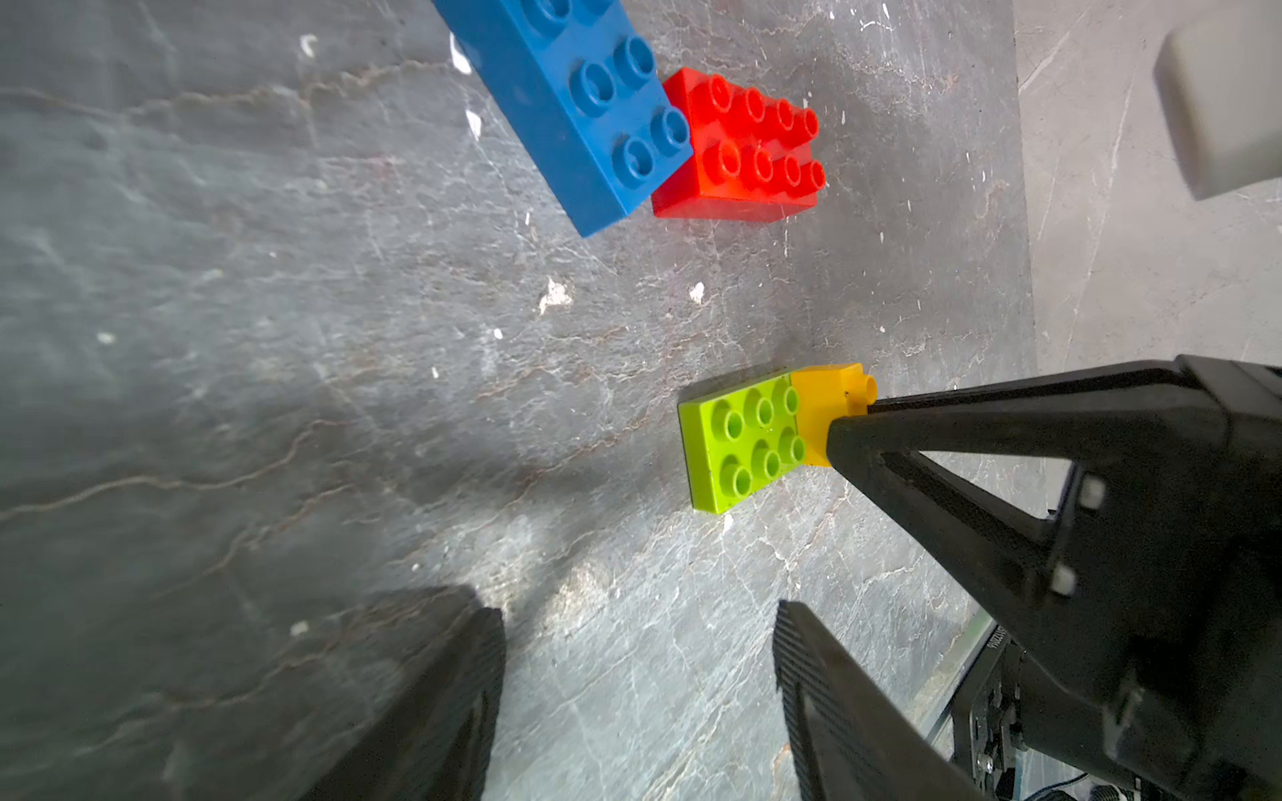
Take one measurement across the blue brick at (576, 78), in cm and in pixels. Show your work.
Actual size ~ 3.6 cm
Opposite edges: (509, 122), (640, 38)
Size in pixels = sqrt((640 - 509)**2 + (122 - 38)**2) = 156 px
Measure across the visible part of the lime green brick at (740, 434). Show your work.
Actual size ~ 3.1 cm
Opposite edges: (728, 390), (756, 491)
Size in pixels = sqrt((756 - 728)**2 + (491 - 390)**2) = 105 px
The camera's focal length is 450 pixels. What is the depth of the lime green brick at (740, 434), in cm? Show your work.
Distance from the camera = focal length * actual size / size in pixels = 450 * 3.1 / 105 = 13.3 cm
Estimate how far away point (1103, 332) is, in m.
0.50
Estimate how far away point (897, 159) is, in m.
0.26
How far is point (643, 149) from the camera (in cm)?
10.2
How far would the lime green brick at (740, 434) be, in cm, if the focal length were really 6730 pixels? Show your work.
Distance from the camera = focal length * actual size / size in pixels = 6730 * 3.1 / 105 = 198.7 cm
